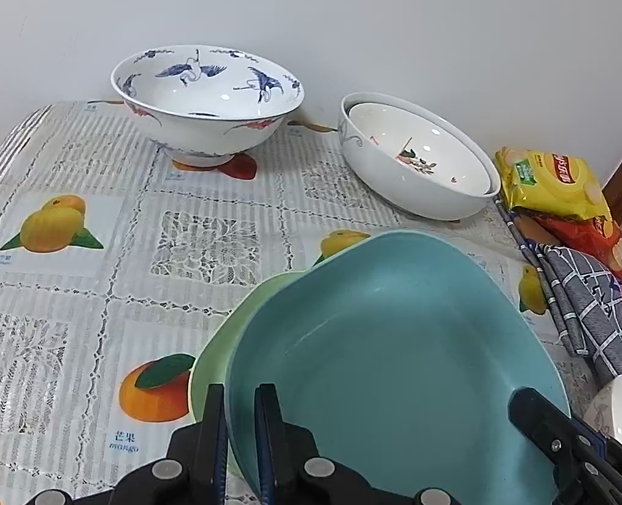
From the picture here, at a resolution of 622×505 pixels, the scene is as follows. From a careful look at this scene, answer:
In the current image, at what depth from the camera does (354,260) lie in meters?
0.149

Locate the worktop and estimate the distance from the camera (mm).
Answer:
(48, 303), 208 mm

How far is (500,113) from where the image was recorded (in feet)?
1.618

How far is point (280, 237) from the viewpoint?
30.9cm

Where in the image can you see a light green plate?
[211,364]

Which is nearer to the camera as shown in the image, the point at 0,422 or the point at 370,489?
the point at 370,489

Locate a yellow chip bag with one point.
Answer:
[551, 180]

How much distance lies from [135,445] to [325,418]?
0.392 ft

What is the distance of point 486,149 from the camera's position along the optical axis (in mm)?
535

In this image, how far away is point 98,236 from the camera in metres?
0.257

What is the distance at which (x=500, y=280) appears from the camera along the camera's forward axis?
1.228 ft

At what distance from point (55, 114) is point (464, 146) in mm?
499

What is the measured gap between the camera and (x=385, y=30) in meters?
0.400

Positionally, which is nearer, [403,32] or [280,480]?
[280,480]

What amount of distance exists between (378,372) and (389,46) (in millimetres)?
415

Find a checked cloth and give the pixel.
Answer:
[606,316]

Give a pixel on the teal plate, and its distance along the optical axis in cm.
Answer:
(392, 364), 14.6 cm

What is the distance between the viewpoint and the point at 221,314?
0.807 ft

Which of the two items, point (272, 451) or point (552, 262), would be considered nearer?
point (272, 451)

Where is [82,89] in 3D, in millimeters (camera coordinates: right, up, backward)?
(-269, 216, -376)

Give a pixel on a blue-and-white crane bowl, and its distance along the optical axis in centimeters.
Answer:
[208,100], 39.1 centimeters

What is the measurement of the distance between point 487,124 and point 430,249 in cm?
45.1

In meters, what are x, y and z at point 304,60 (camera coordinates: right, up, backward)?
(0.002, 0.233, -0.418)
